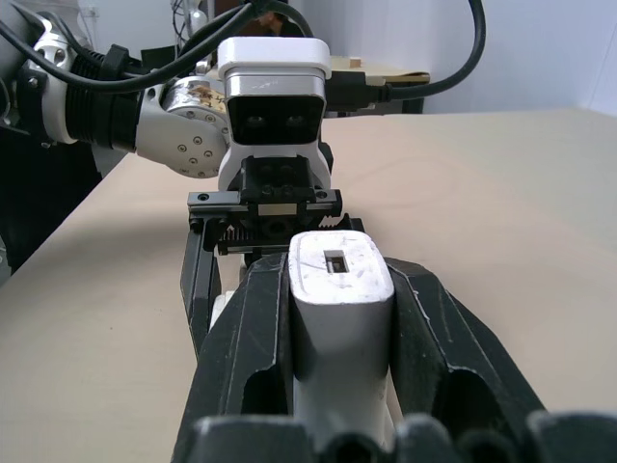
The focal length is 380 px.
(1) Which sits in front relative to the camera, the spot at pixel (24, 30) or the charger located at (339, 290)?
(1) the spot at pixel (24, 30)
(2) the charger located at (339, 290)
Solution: 2
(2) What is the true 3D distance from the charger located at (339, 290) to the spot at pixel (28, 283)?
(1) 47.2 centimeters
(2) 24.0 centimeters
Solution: 2
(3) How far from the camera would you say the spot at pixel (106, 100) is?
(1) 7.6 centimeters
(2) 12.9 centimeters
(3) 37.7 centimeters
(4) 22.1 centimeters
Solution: 4
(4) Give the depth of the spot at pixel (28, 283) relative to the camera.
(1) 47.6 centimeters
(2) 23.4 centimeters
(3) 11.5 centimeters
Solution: 2
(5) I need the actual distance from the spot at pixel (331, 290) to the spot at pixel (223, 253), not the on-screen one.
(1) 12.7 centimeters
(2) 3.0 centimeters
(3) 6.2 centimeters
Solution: 1
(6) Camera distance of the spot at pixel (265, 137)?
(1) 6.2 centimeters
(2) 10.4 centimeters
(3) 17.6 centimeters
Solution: 3
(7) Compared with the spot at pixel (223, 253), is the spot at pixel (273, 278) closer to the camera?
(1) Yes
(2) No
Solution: 1
